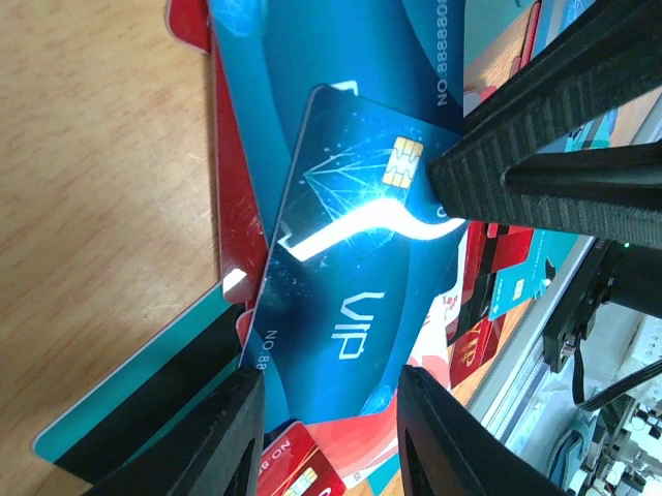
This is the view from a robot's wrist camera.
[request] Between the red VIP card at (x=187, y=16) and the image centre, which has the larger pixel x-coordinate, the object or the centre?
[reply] the centre
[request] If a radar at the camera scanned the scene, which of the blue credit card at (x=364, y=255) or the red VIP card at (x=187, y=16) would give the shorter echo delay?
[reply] the red VIP card
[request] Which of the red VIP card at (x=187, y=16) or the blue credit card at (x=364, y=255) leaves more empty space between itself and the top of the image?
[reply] the blue credit card
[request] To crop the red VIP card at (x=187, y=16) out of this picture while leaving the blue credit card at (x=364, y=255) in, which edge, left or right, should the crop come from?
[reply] left
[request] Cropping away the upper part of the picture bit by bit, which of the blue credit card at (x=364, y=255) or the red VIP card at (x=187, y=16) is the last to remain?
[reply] the blue credit card
